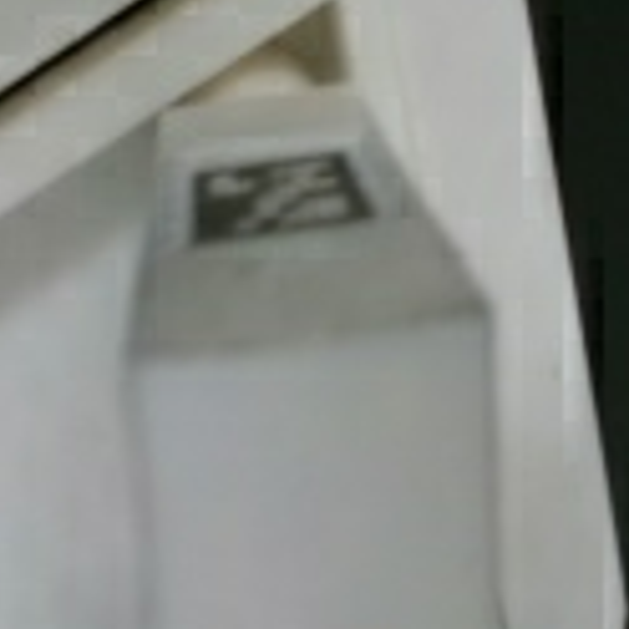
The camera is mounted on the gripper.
nearer the camera? the spot at [464, 423] or the spot at [575, 565]
A. the spot at [575, 565]
B. the spot at [464, 423]
Answer: B
I want the one farther from the camera, the spot at [78, 311] or the spot at [169, 535].
A. the spot at [78, 311]
B. the spot at [169, 535]
Answer: A
Compare the depth of the spot at [215, 626] and the spot at [73, 190]. Which is farther?
A. the spot at [73, 190]
B. the spot at [215, 626]
Answer: A
Quick one: depth of the spot at [611, 164]?
A. 13.2 inches
B. 6.3 inches
C. 3.0 inches
D. 27.7 inches
Answer: B
What is the Euclidean distance between the spot at [169, 535] and the spot at [464, 423]?
A. 1.0 inches
B. 1.6 inches
Answer: A
